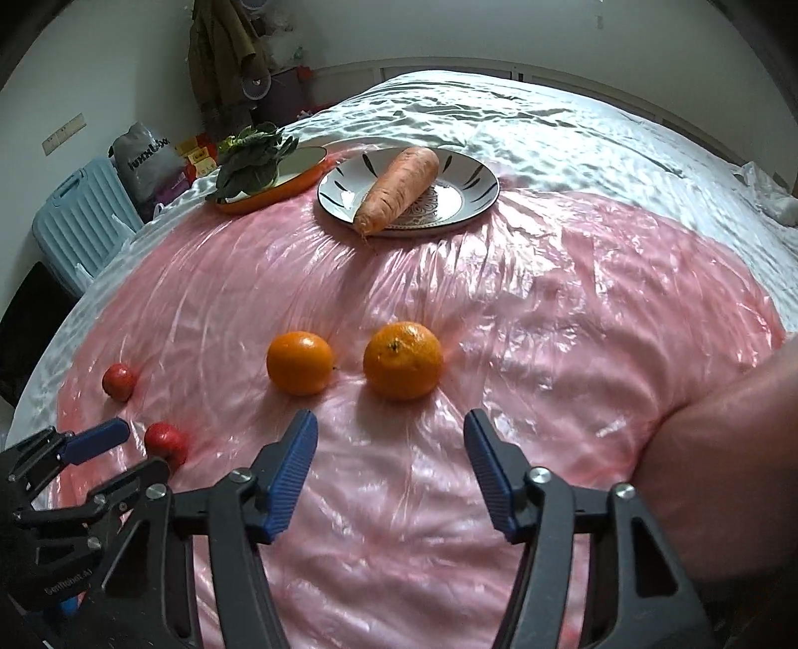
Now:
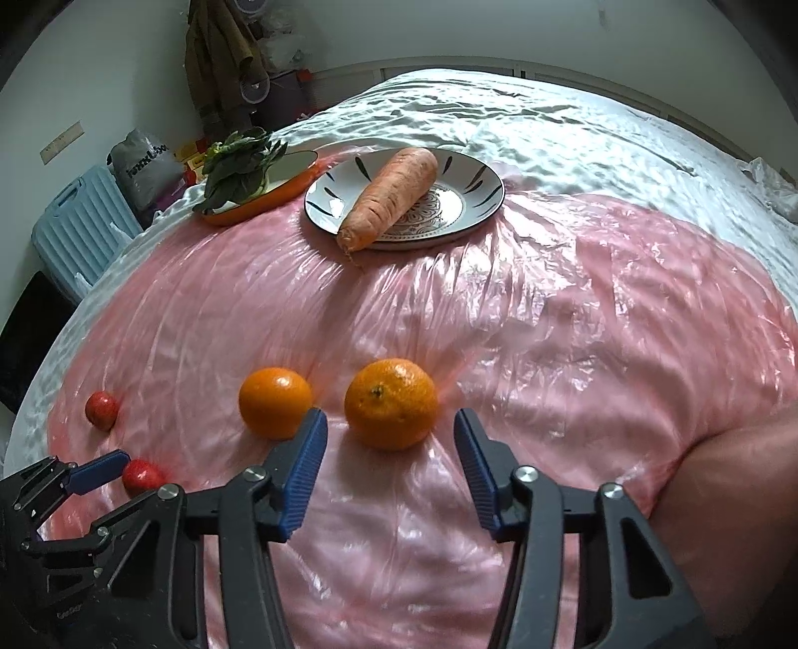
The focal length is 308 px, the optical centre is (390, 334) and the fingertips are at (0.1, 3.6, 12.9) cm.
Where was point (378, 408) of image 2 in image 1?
[395, 359]
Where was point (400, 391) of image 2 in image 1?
[413, 345]
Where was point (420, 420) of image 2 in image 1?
[430, 370]
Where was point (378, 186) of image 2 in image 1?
[388, 180]
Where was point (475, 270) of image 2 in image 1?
[473, 254]
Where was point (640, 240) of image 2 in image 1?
[622, 233]
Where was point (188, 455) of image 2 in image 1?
[211, 415]
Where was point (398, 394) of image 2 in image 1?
[411, 348]
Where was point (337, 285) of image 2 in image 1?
[351, 265]
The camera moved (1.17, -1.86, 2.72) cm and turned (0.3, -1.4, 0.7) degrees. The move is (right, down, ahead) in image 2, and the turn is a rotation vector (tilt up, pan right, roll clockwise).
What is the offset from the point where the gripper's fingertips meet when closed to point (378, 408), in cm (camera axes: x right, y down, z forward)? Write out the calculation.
In image 1: (395, 359)
Lens distortion: small
Without the rotation = (395, 359) rotated by (-0.3, 1.4, -0.7) degrees = (403, 361)
Disparity in y = 361 - 408 = -47 px
Pixels from centre = 361 - 334 = 27 px
Depth = (focal length × move down - pixels from centre × move ahead) / disparity = (308 × (-1.86) - 27 × 2.72) / (-47) = (-572.88 - 73.44) / (-47) = -646.32 / (-47) = 13.8 cm
Right of the camera = (x - centre x) × depth / focal length = (378 - 390) × 13.8 / 308 = -0.5 cm
Down from the camera = (y - centre y) × depth / focal length = (408 - 334) × 13.8 / 308 = 3.3 cm
Offset = (right, down, depth) - fingertips = (-0.5, 3.3, 13.8) - (0.1, 3.6, 12.9) = (-0.6, -0.3, 0.9) cm
Between the fingers? maybe
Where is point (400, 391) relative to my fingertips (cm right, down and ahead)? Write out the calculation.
In image 1: (413, 345)
Lens distortion: small
Without the rotation = (413, 345) rotated by (-0.3, 1.4, -0.7) degrees = (421, 346)
Disparity in y = 346 - 391 = -45 px
Pixels from centre = 346 - 334 = 12 px
Depth = (focal length × move down - pixels from centre × move ahead) / disparity = (308 × (-1.86) - 12 × 2.72) / (-45) = (-572.88 - 32.64) / (-45) = -605.52 / (-45) = 13.5 cm
Right of the camera = (x - centre x) × depth / focal length = (400 - 390) × 13.5 / 308 = 0.4 cm
Down from the camera = (y - centre y) × depth / focal length = (391 - 334) × 13.5 / 308 = 2.5 cm
Offset = (right, down, depth) - fingertips = (0.4, 2.5, 13.5) - (0.1, 3.6, 12.9) = (0.3, -1.1, 0.6) cm
Between the fingers? maybe
